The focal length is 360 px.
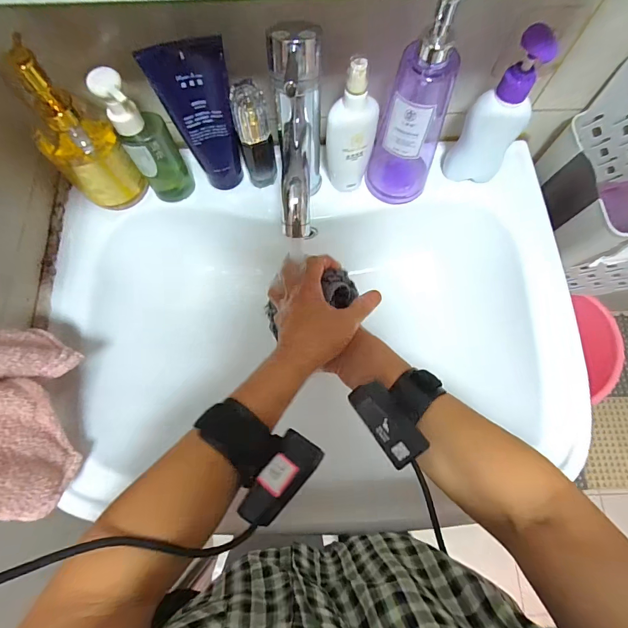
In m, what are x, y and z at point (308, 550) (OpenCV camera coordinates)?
(-0.005, 0.196, 0.301)

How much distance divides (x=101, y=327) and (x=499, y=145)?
50.1cm

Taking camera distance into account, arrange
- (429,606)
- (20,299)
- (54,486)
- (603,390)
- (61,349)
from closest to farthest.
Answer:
(429,606) < (54,486) < (61,349) < (20,299) < (603,390)

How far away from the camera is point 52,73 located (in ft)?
1.038

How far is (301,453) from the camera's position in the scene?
28.1 cm

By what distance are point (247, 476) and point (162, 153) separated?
0.328 metres

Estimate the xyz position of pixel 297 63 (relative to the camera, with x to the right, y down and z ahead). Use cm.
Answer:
(-1.3, -20.6, 29.8)

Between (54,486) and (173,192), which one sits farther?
(173,192)

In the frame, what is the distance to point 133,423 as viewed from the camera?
0.426 m

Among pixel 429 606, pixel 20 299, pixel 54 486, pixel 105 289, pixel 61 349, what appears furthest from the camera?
pixel 105 289

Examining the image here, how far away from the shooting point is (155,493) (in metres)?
0.241

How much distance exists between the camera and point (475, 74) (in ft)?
1.266

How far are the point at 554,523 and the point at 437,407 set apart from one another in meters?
0.107

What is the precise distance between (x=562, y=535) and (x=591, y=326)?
83.1 centimetres

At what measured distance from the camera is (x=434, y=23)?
0.280 meters

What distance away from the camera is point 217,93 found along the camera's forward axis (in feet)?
1.122

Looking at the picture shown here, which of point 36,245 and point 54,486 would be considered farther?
point 36,245

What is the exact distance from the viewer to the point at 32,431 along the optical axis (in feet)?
1.015

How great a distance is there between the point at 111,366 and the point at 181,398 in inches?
3.65

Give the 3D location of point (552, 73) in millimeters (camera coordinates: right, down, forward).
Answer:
(249, -251, 378)

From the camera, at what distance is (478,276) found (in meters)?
0.493

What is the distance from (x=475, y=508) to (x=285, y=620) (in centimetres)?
16.0

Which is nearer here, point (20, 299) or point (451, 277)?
point (20, 299)
